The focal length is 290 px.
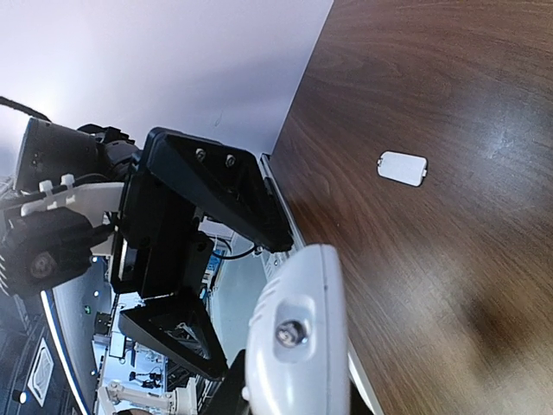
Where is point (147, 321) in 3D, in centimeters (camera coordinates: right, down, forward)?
(-8.4, 7.3, 16.2)

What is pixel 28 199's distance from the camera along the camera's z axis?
107 mm

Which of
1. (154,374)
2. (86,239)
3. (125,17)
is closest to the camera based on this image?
(86,239)

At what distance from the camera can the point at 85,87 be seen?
1.860 feet

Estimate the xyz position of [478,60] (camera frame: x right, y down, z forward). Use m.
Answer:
(0.176, -0.129, 0.197)

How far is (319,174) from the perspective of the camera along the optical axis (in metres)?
0.45

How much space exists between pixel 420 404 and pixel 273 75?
2.194ft

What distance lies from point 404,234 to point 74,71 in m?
0.76

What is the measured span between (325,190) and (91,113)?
0.61 m

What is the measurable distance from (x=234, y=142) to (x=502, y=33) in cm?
63.6

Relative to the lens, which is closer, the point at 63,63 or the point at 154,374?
the point at 63,63

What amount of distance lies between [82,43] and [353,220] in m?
0.70

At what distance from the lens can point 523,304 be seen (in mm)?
135

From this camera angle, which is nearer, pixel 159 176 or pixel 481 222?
pixel 159 176

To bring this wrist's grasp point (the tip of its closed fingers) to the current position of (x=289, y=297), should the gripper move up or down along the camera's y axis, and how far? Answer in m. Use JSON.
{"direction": "up", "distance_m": 0.037}

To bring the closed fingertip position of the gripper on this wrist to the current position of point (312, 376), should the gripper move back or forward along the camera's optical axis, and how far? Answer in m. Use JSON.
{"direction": "back", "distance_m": 0.047}

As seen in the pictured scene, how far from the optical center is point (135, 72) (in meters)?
0.58

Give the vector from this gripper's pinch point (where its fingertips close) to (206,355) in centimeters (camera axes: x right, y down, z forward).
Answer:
(-4.7, 3.7, 6.8)

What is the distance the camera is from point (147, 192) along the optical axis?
0.15 metres

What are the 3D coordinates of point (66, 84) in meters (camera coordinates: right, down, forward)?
(-0.531, -0.301, 0.547)

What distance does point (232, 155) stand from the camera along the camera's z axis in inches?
6.36

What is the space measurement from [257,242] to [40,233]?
101mm

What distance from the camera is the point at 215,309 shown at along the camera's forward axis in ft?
2.95

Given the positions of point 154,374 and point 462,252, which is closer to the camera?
point 462,252

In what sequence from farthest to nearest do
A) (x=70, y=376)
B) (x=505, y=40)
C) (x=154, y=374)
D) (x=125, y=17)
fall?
(x=70, y=376)
(x=154, y=374)
(x=125, y=17)
(x=505, y=40)

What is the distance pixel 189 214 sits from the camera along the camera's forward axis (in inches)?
7.08

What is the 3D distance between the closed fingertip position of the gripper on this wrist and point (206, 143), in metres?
0.11
